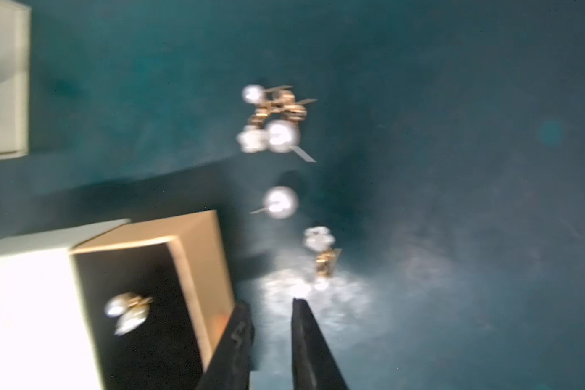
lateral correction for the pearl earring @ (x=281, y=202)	Right
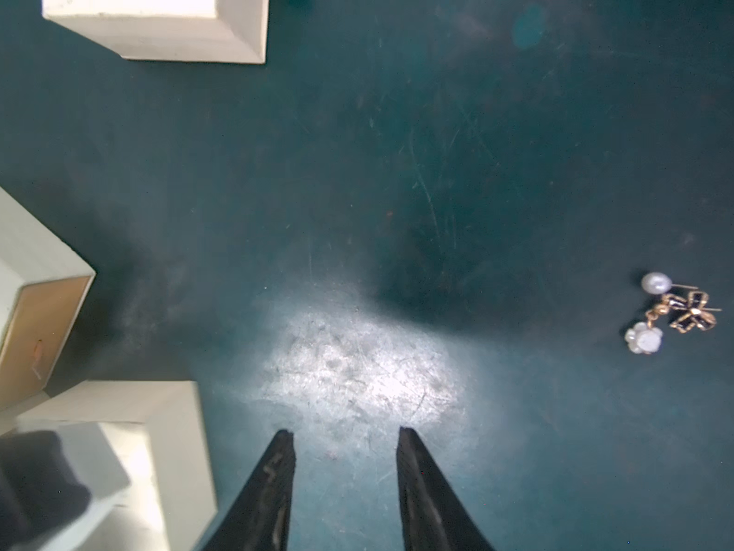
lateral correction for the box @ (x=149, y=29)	Left
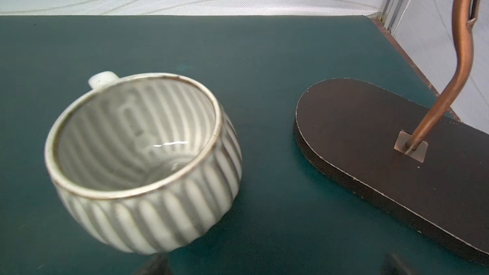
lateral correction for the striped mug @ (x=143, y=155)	Left
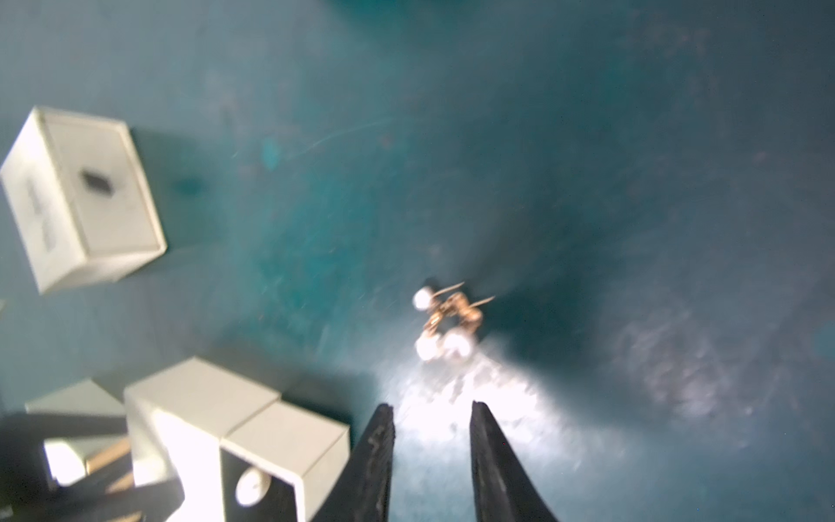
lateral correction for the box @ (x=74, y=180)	Left
